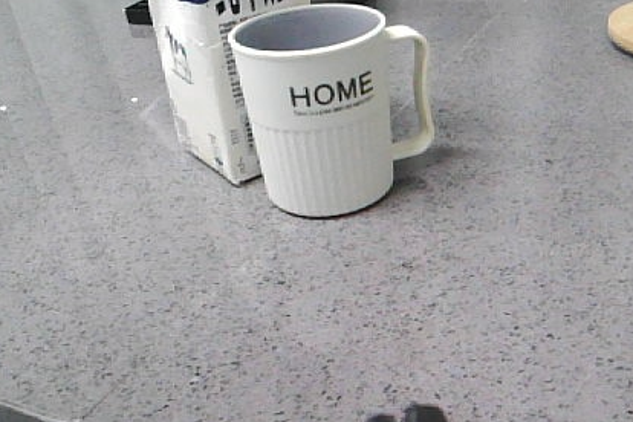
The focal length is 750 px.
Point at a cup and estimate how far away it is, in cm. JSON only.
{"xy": [312, 63], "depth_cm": 36.5}
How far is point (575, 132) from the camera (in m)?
0.490
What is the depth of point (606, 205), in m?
0.414
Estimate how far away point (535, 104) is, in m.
0.528
